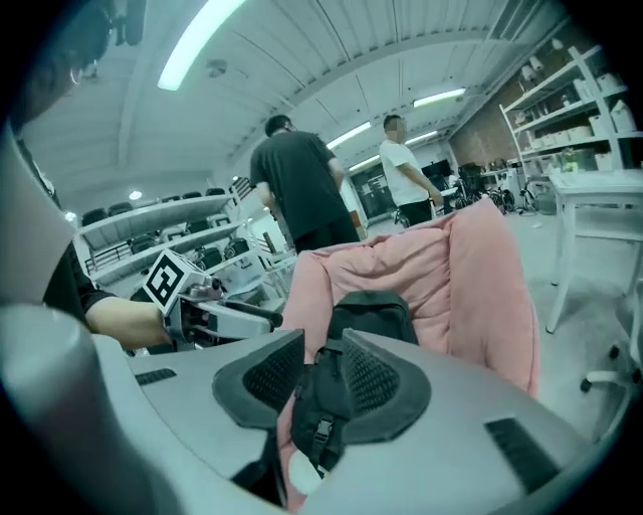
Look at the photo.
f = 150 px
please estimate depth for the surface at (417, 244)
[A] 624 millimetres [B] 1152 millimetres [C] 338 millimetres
[C]
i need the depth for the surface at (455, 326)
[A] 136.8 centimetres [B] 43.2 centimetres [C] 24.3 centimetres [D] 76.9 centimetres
[C]
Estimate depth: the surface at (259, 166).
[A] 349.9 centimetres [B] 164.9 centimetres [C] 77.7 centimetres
[C]
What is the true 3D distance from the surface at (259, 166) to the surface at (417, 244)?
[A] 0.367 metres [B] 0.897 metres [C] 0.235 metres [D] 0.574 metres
[B]
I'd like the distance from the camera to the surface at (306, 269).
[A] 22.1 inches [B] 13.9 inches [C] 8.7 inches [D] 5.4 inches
[A]
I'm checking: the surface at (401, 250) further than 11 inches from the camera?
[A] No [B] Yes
[B]
